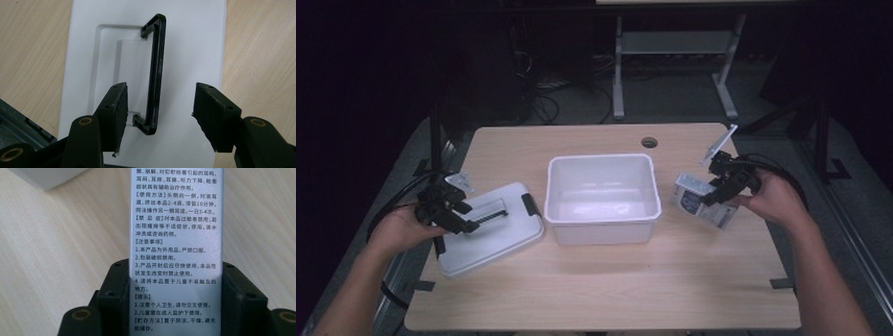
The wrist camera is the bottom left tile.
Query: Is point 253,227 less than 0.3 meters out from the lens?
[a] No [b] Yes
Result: b
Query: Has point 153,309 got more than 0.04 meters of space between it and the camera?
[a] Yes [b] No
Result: a
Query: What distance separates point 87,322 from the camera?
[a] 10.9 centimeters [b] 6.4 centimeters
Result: b
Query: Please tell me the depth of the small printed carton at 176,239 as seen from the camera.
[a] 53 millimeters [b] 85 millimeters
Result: b
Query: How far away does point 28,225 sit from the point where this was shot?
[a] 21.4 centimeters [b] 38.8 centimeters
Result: a
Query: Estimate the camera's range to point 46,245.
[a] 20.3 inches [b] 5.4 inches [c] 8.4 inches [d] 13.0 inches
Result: c
